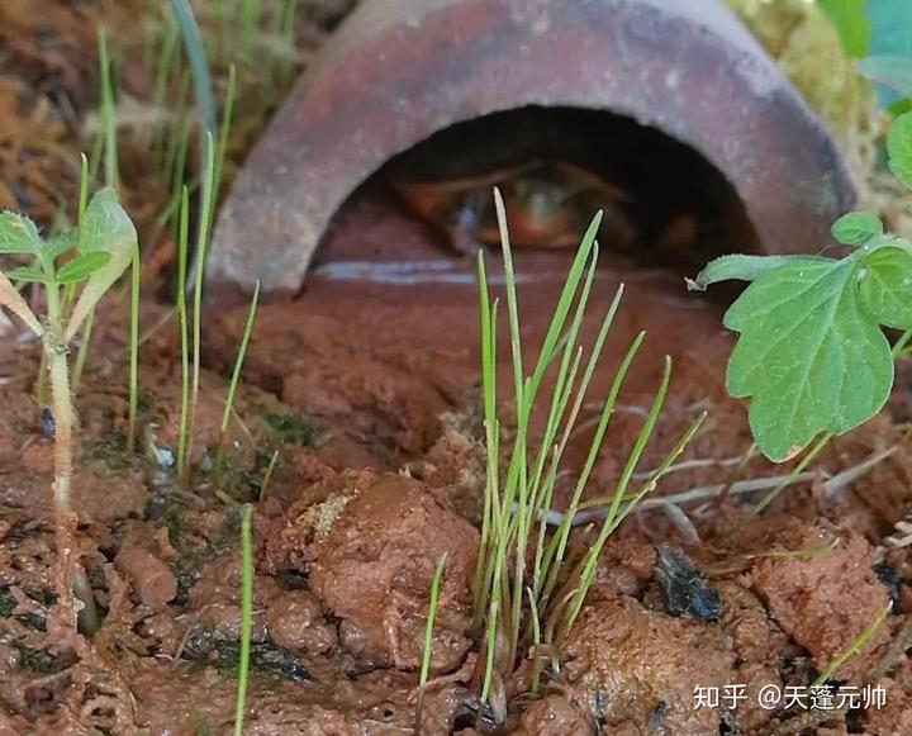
**Question:** Relative to the camera, is the broad green leaf at <806, 354> farther off than the spot at <328, 119>? Write 1 for yes and 0 for no.
**Answer:** 0

**Question:** Give the depth of the green sprout at <541, 468> relative to the camera.
**Answer:** 19.0 cm

**Question:** Please compute the straight-line distance between the mud clump at <381, 568> and the green sprout at <541, 468>.
**Answer:** 2.6 cm

**Question:** depth from camera for the mud clump at <381, 568>
**Answer:** 20.1 cm

**Question:** I need to know which of the spot at <393, 119> and the spot at <739, 584> is farther from the camera.
**Answer:** the spot at <393, 119>

**Question:** Is the separation between the spot at <575, 4> and the camera under 40 cm? Write 1 for yes and 0 for no.
**Answer:** 1

